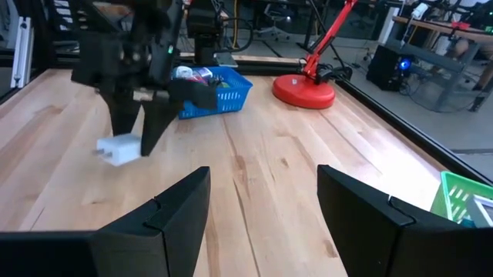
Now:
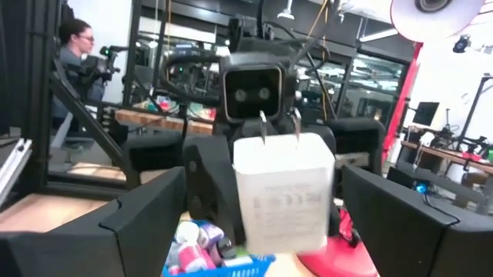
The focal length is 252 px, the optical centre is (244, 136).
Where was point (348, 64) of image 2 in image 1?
out of view
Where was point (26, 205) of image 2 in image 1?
[49, 76]
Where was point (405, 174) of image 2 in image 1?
[392, 51]
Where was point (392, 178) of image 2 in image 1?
[379, 56]
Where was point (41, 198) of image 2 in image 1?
[58, 71]
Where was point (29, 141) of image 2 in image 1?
[28, 19]
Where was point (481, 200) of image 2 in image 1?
[457, 68]
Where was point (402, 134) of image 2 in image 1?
[396, 8]
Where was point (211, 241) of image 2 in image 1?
[203, 78]
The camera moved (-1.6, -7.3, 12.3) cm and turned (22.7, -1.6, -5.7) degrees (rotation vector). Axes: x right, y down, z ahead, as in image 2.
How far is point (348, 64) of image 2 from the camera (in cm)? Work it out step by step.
In image 1: out of view, so can't triangulate
Depth ~ 473.6 cm
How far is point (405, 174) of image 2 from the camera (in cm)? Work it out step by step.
In image 1: (392, 51)
Lens distortion: small
With the camera's turn undone = (392, 51) rotated by (-22.7, 1.6, 5.7) degrees = (398, 168)
Disparity in x = 398 - 405 = -7 px, too small to triangulate
Depth ~ 301.8 cm
